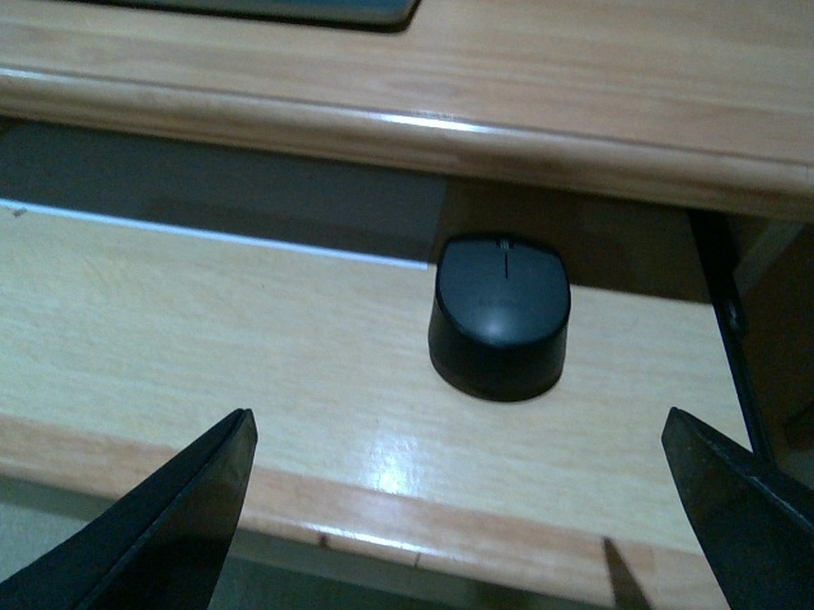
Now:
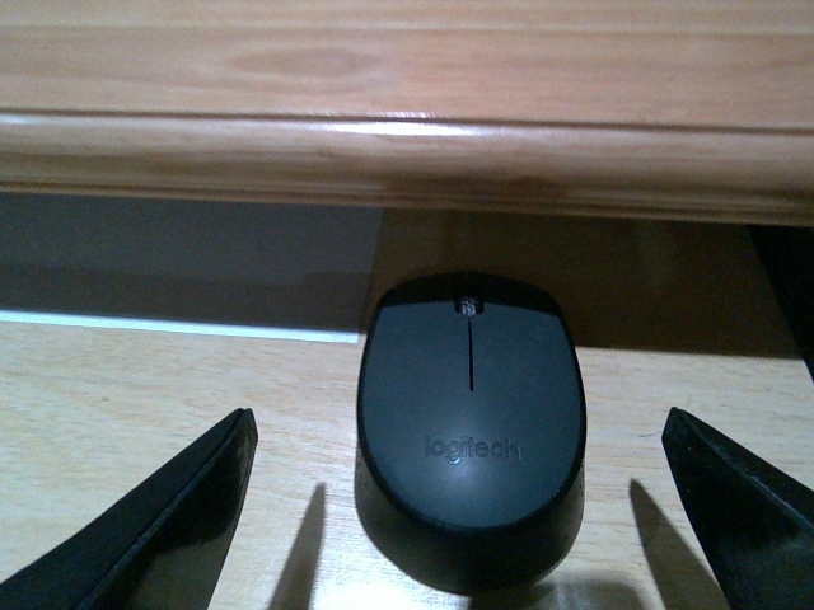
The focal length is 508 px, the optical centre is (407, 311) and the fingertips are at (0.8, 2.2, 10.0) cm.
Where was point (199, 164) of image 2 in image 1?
[369, 137]
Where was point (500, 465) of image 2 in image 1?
[520, 314]
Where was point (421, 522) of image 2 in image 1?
[474, 340]
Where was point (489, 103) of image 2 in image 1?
[532, 120]
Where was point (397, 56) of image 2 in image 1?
[481, 91]
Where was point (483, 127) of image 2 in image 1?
[529, 132]
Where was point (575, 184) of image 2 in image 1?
[578, 168]
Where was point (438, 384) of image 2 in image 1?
[485, 275]
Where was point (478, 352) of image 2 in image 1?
[510, 264]
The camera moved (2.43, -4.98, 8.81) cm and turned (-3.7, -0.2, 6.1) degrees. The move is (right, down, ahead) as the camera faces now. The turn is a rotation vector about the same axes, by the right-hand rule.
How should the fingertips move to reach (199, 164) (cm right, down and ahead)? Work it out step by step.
Match in image 1: (369, 137)
Lens distortion: small
Corrected for the turn = (369, 137) rotated by (3.7, 0.2, -6.1) degrees = (349, 105)
Disparity in x = 349 - 199 = 150 px
Pixels from centre = 349 - 407 = -58 px
Depth = (focal length · move right - pixels from centre · move ahead) / disparity = (508 · 2.43 - (-58) · 8.81) / 150 = (1234.44 - (-510.98)) / 150 = 1745.42 / 150 = 11.6 cm
Right of the camera = (x - centre x) · depth / focal length = (199 - 407) · 11.6 / 508 = -4.7 cm
Down from the camera = (y - centre y) · depth / focal length = (164 - 311) · 11.6 / 508 = -3.4 cm
From the fingertips = (right, down, depth) - fingertips = (-4.7, -3.4, 11.6) - (0.8, 2.2, 10.0) = (-5.5, -5.6, 1.6) cm
Would closing now pinch that exact spot? no
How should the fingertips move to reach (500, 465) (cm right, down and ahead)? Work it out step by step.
Match in image 1: (520, 314)
Lens distortion: small
Corrected for the turn = (520, 314) rotated by (3.7, 0.2, -6.1) degrees = (520, 269)
Disparity in y = 269 - 465 = -196 px
Pixels from centre = 269 - 311 = -42 px
Depth = (focal length · move down - pixels from centre · move ahead) / disparity = (508 · (-4.98) - (-42) · 8.81) / (-196) = (-2529.84 - (-370.02)) / (-196) = -2159.82 / (-196) = 11.0 cm
Right of the camera = (x - centre x) · depth / focal length = (500 - 407) · 11.0 / 508 = 2.0 cm
Down from the camera = (y - centre y) · depth / focal length = (465 - 311) · 11.0 / 508 = 3.3 cm
From the fingertips = (right, down, depth) - fingertips = (2.0, 3.3, 11.0) - (0.8, 2.2, 10.0) = (1.2, 1.1, 1.0) cm
Would closing now pinch that exact spot? maybe
